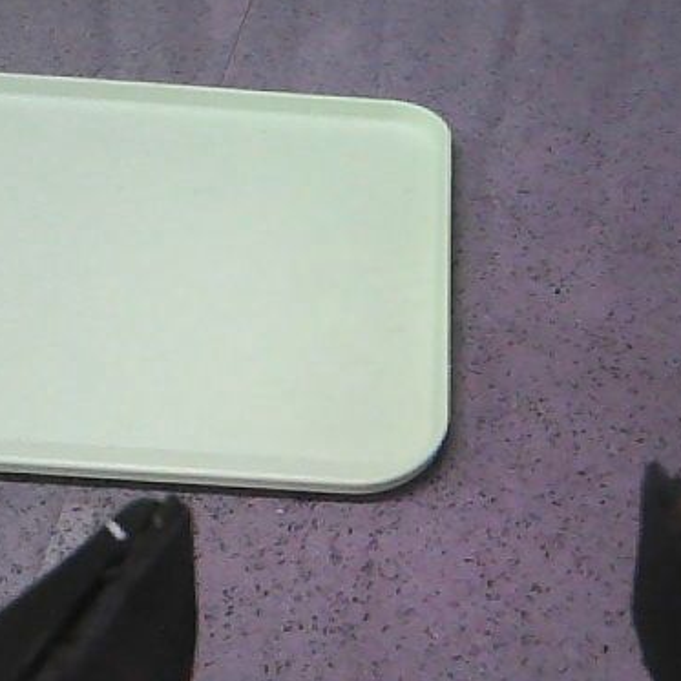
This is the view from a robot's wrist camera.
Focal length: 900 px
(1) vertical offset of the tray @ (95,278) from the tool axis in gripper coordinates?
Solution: It's 5.5 cm down in the gripper's frame.
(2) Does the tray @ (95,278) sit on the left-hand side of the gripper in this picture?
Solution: yes
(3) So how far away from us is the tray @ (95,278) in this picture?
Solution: I'd estimate 39.7 cm.
